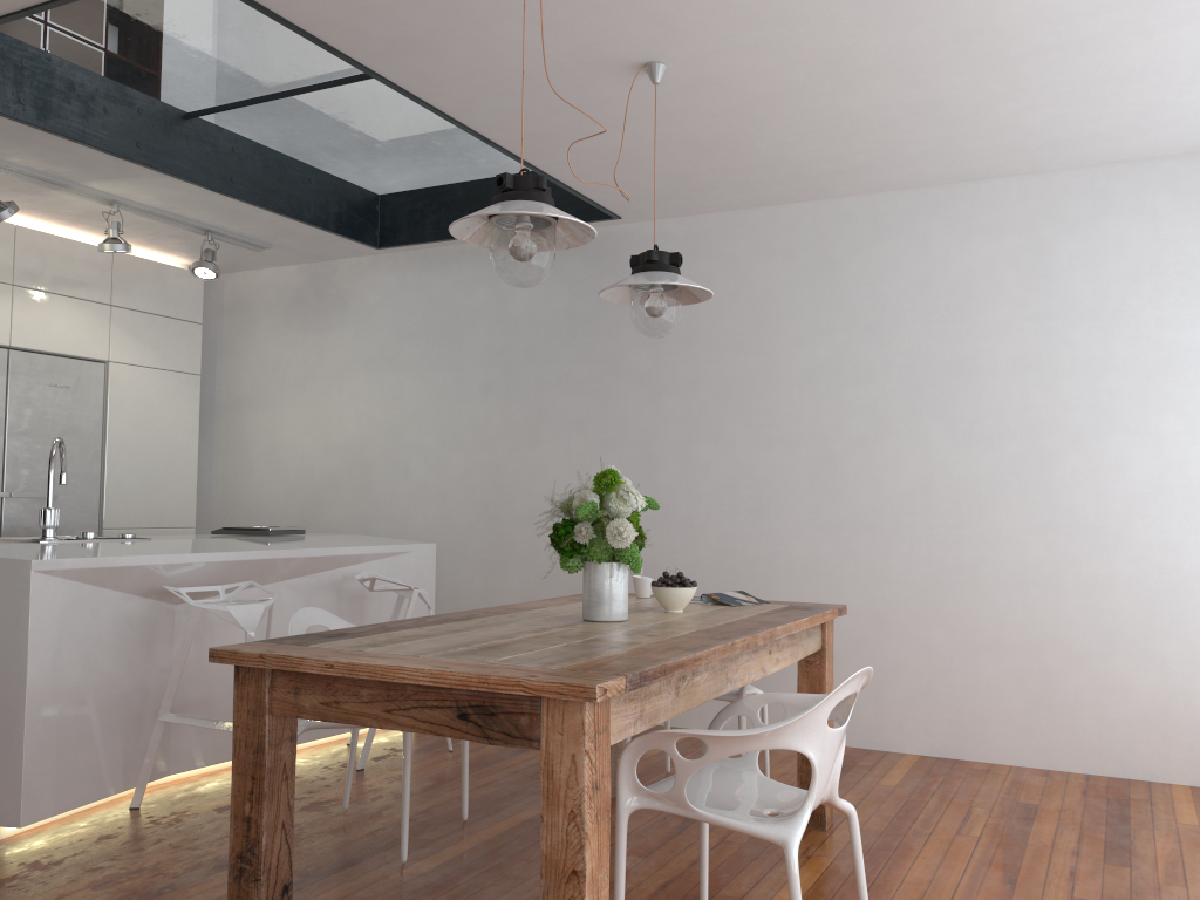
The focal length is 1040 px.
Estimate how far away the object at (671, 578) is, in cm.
324.8
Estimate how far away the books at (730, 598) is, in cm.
361.0
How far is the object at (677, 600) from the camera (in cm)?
324.5
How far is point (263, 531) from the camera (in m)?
4.982
